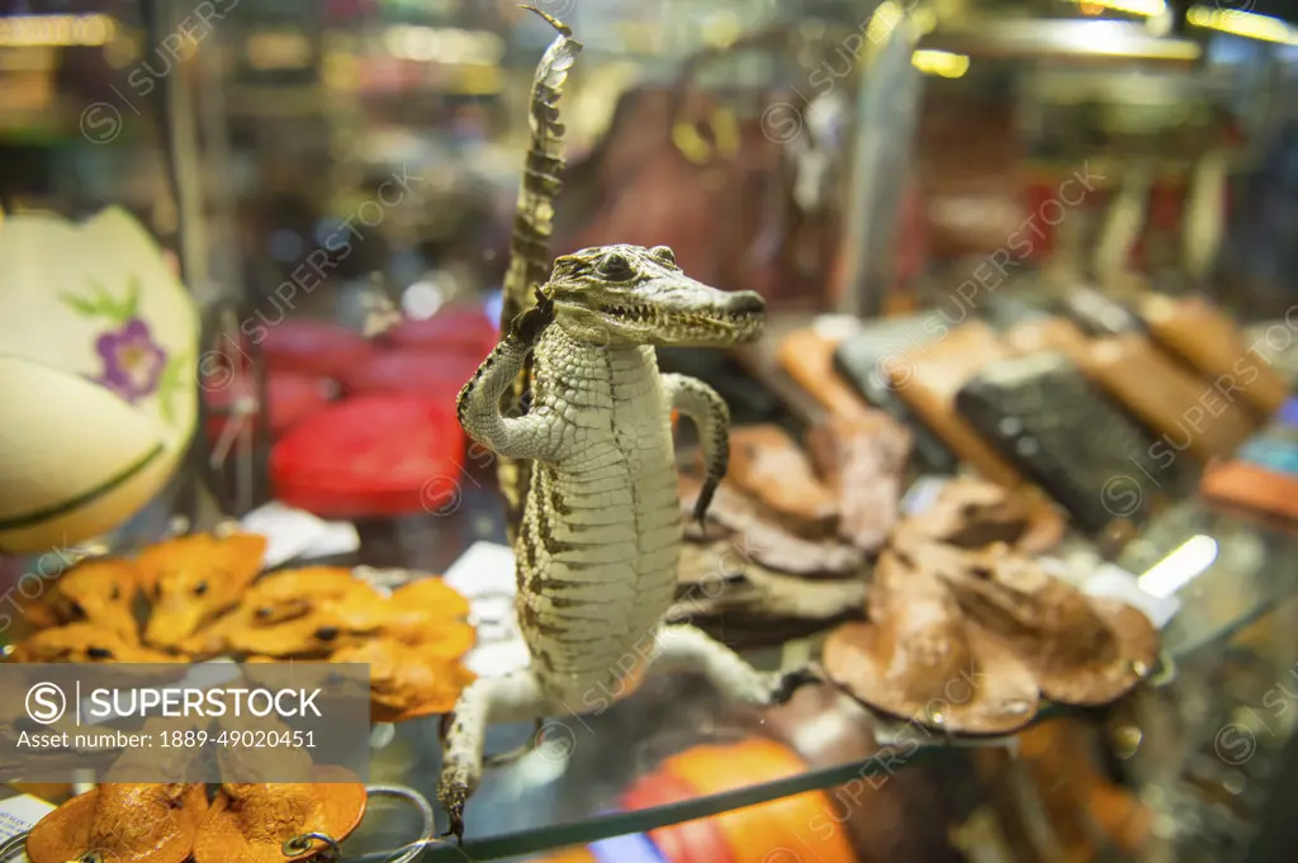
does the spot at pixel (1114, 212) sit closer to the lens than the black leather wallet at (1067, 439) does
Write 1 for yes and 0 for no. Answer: 0
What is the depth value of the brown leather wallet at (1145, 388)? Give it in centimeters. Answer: about 45.6 cm
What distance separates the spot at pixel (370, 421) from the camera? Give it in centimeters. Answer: about 40.1 cm
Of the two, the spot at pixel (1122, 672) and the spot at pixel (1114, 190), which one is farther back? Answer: the spot at pixel (1114, 190)
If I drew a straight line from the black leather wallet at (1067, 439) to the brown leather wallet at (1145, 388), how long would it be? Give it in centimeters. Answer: about 6.8 cm
